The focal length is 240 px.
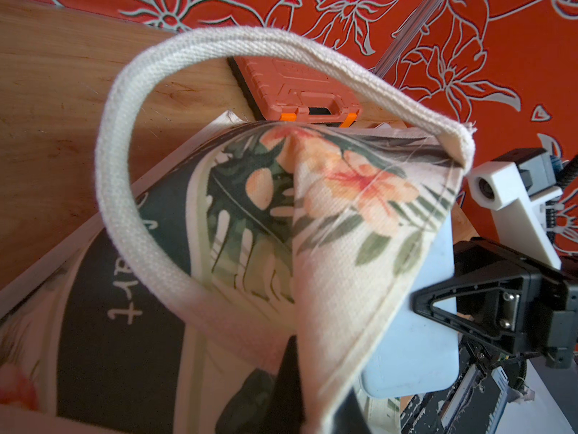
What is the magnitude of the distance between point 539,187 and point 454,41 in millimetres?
736

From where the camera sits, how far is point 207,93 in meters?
0.443

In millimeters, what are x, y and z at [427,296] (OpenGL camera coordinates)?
(118, -63, -199)

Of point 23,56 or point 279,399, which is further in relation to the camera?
point 23,56

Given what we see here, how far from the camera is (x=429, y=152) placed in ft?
0.403

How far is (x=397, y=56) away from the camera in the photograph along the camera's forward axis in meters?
0.816

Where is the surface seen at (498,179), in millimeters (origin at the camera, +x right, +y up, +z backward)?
(169, 28, -182)

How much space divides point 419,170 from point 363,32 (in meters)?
0.792

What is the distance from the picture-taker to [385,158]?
11.4 centimetres

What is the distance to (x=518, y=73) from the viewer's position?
0.575 meters

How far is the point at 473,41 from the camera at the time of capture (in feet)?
2.083

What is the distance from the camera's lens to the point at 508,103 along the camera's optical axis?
60.4 centimetres

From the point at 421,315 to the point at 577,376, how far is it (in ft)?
2.443

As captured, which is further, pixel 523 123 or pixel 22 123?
pixel 523 123

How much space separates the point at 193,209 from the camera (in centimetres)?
13.4

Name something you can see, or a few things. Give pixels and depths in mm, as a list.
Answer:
- pale blue-white pencil case (416, 338): 211 mm

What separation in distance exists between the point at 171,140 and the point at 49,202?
0.501 ft

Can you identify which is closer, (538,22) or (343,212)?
(343,212)
